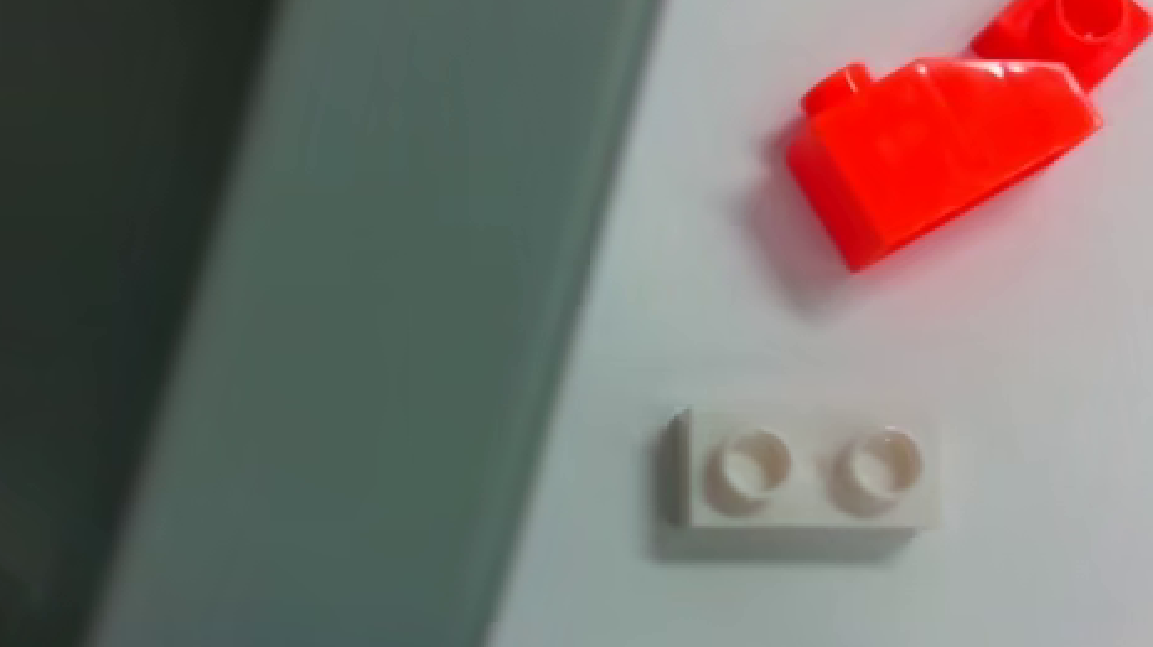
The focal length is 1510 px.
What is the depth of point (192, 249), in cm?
20.1
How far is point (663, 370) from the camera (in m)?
0.202
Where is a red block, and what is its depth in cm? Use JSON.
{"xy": [893, 152], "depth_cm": 19.1}
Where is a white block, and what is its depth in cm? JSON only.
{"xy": [789, 467], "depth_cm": 18.9}
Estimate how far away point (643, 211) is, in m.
0.205
